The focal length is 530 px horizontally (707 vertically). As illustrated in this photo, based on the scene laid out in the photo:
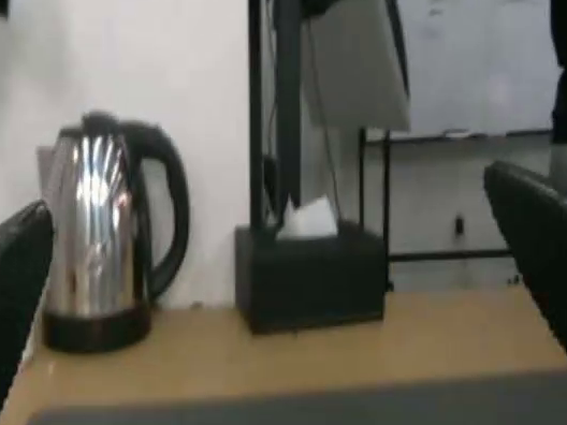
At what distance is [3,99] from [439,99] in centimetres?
240.1

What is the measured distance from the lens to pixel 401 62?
5.798ft

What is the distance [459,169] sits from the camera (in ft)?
9.99

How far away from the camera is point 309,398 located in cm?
57.7

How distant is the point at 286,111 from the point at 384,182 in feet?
4.07

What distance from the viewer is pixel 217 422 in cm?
52.8

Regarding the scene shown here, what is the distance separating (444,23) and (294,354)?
92.01 inches

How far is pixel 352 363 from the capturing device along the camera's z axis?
25.74 inches

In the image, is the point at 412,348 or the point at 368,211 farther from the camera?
the point at 368,211

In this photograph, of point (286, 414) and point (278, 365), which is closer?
point (286, 414)

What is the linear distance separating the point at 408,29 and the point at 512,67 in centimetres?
56.8

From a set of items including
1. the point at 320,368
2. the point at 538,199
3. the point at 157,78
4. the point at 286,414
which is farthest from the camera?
the point at 157,78

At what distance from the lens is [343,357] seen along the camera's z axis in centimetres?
66.5

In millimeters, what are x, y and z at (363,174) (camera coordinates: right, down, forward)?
(399, -150, 2754)

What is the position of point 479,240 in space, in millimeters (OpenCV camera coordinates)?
(1091, 112, 3129)

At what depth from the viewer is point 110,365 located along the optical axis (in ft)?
2.04

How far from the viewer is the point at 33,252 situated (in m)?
0.10

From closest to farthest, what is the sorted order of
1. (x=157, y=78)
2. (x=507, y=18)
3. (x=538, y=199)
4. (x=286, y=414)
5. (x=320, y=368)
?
(x=538, y=199) < (x=286, y=414) < (x=320, y=368) < (x=157, y=78) < (x=507, y=18)

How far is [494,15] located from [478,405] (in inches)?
98.00

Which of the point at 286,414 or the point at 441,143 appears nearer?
the point at 286,414

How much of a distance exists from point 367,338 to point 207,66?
1.188 ft

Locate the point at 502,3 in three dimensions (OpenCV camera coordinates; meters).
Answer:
(1.095, -0.796, 2.731)

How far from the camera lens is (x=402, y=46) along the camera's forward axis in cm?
182.3
